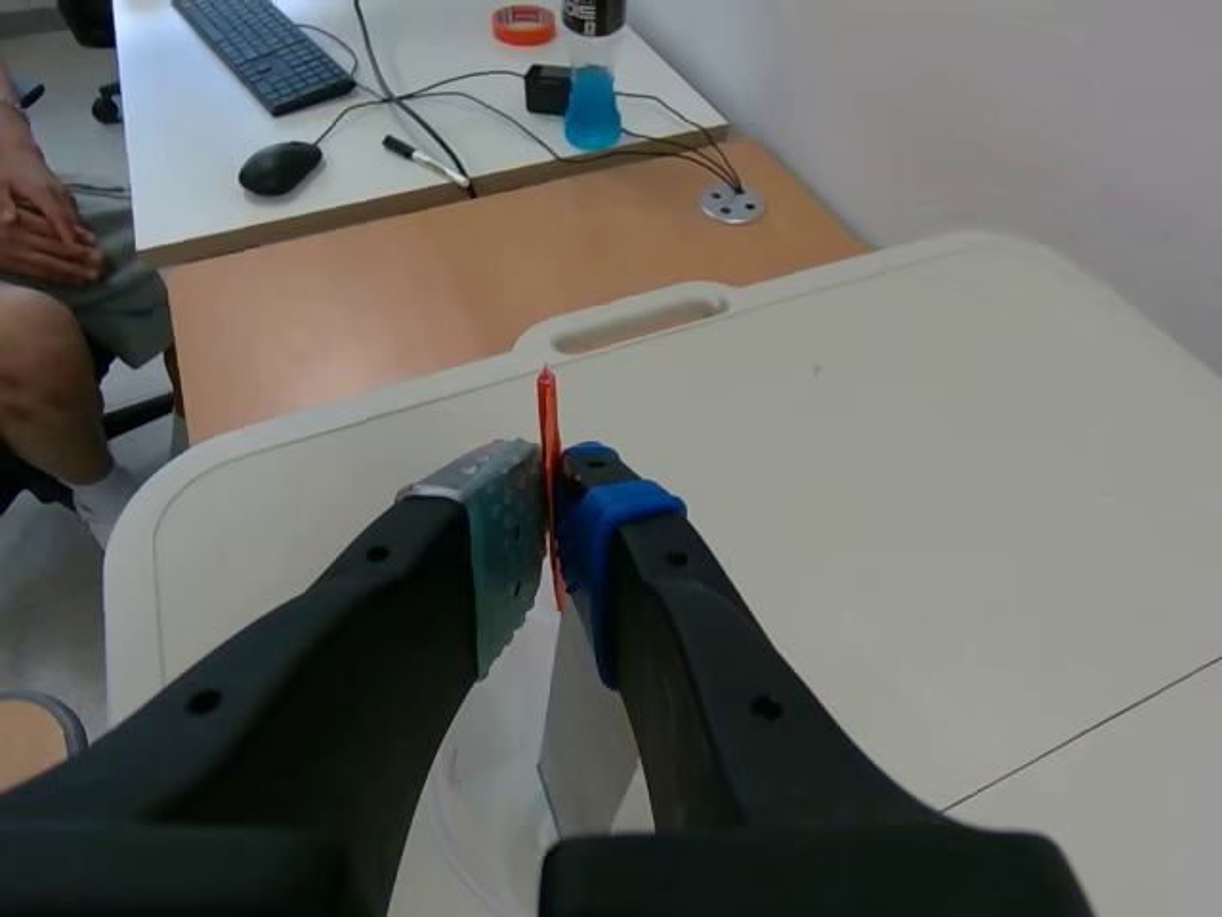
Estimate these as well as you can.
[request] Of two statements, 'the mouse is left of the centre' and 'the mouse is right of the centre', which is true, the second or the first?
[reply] the first
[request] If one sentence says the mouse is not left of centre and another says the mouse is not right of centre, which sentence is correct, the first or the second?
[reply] the second
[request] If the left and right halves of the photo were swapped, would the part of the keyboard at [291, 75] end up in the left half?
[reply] no
